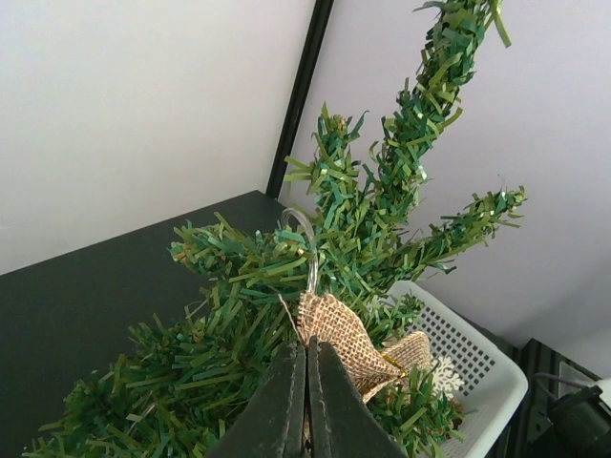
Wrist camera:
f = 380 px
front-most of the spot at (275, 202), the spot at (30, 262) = The spot at (30, 262).
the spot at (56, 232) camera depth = 600 mm.
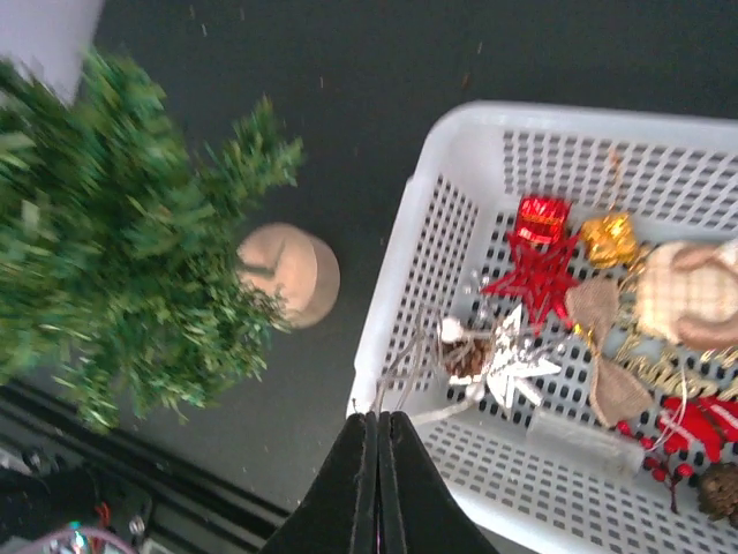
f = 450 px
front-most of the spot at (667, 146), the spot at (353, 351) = The spot at (667, 146).
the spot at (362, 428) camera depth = 82 mm.
